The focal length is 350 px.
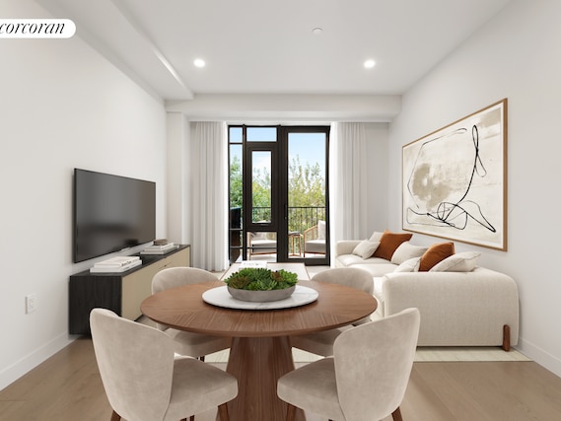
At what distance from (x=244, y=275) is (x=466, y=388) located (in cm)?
159

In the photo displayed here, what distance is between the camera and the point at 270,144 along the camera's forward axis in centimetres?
627

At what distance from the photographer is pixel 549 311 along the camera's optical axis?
94.9 inches

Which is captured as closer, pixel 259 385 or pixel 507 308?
pixel 259 385

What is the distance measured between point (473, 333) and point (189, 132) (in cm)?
492

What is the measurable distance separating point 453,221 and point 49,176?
3701 millimetres

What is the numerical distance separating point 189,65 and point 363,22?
6.86ft

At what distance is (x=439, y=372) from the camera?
2343 mm

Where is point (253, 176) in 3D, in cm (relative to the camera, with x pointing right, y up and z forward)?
(-48, 60, 628)

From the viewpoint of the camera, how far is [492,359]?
8.34 feet

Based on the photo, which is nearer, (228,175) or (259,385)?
(259,385)

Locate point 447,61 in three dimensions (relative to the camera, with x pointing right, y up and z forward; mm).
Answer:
(1864, 1665, 3896)

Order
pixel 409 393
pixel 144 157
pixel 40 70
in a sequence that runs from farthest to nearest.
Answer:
pixel 144 157 > pixel 40 70 > pixel 409 393

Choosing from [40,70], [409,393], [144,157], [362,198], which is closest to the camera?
[409,393]

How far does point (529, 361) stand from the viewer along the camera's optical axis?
98.9 inches

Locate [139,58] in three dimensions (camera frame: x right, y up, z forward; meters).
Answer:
(-1.50, 1.61, 3.73)

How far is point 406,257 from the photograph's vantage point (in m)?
4.03

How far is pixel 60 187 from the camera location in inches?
108

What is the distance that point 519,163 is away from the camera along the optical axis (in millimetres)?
2712

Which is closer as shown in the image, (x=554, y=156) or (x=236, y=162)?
(x=554, y=156)

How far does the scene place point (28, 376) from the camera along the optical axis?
90.9 inches

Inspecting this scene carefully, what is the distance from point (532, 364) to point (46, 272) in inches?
141

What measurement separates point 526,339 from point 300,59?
345cm
